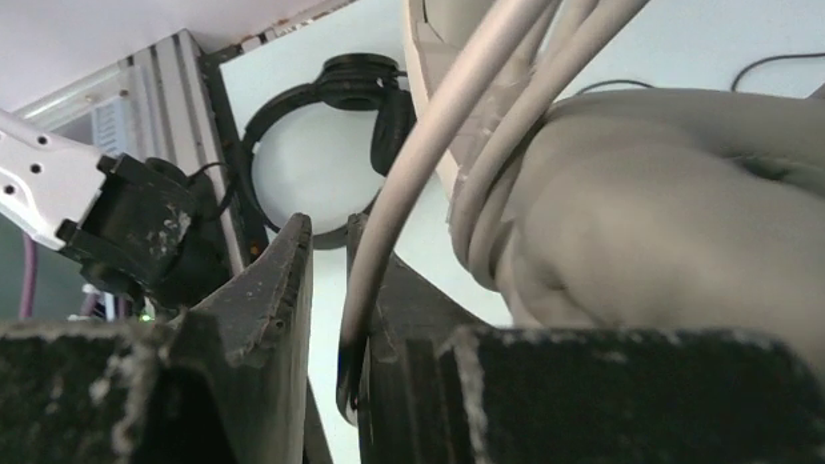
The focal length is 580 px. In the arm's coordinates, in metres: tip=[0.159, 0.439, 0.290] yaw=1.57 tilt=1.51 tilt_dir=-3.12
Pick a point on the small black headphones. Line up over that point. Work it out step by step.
Small black headphones: pixel (355, 84)
Where the gripper would land: (468, 427)
Gap right in the picture ≈ -0.049 m
Gap up in the picture ≈ 0.248 m
Picture right, in the arm's axes = (cos(yaw), sin(yaw)) = (cos(1.57), sin(1.57)) = (0.001, 1.000)
Picture up, in the arm's axes = (-sin(yaw), cos(yaw)) = (-1.000, 0.001)
Move = gap right × picture right + gap up × picture up = -0.049 × (0.001, 1.000) + 0.248 × (-1.000, 0.001) = (-0.248, -0.049) m
Target = tip + move = (0.159, 0.439) + (-0.248, -0.049) = (-0.089, 0.390) m
Length of the move = √((-0.248)² + (-0.049)²) = 0.253 m
Lined up before the move (within 0.02 m)? 0.253 ≥ 0.02, so no
